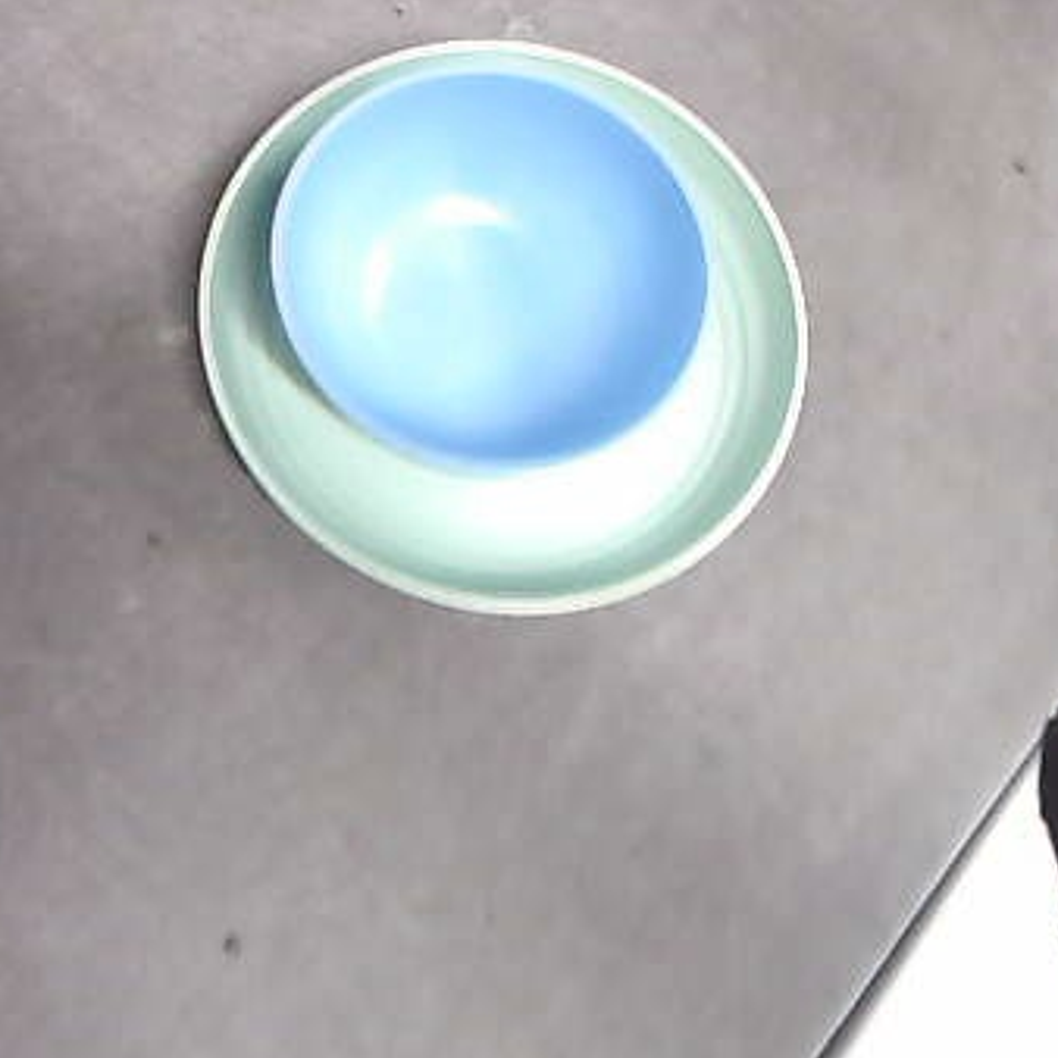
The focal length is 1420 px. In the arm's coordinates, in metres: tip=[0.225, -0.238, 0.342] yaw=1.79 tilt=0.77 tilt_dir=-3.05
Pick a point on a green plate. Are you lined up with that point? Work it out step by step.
Green plate: pixel (593, 530)
Where the gripper would land if it went straight down: (395, 943)
Gap right in the picture ≈ 0.061 m
Gap up in the picture ≈ 0.127 m
Picture right, in the arm's axes = (cos(yaw), sin(yaw)) = (cos(1.79), sin(1.79)) = (-0.217, 0.976)
Picture up, in the arm's axes = (-sin(yaw), cos(yaw)) = (-0.976, -0.217)
Move = gap right × picture right + gap up × picture up = 0.061 × (-0.217, 0.976) + 0.127 × (-0.976, -0.217) = (-0.137, 0.032) m
Target = tip + move = (0.225, -0.238) + (-0.137, 0.032) = (0.088, -0.206) m
Distance to move = √((-0.137)² + 0.032²) = 0.141 m
Lined up (within 0.02 m)? 0.141 ≥ 0.02, so no
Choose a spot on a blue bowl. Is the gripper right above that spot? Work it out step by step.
Blue bowl: pixel (486, 248)
Where the gripper would land if it went straight down: (395, 943)
Gap right in the picture ≈ 0.024 m
Gap up in the picture ≈ 0.223 m
Picture right, in the arm's axes = (cos(yaw), sin(yaw)) = (cos(1.79), sin(1.79)) = (-0.217, 0.976)
Picture up, in the arm's axes = (-sin(yaw), cos(yaw)) = (-0.976, -0.217)
Move = gap right × picture right + gap up × picture up = 0.024 × (-0.217, 0.976) + 0.223 × (-0.976, -0.217) = (-0.223, -0.025) m
Target = tip + move = (0.225, -0.238) + (-0.223, -0.025) = (0.002, -0.263) m
Distance to move = √((-0.223)² + (-0.025)²) = 0.224 m
Lined up (within 0.02 m)? 0.224 ≥ 0.02, so no
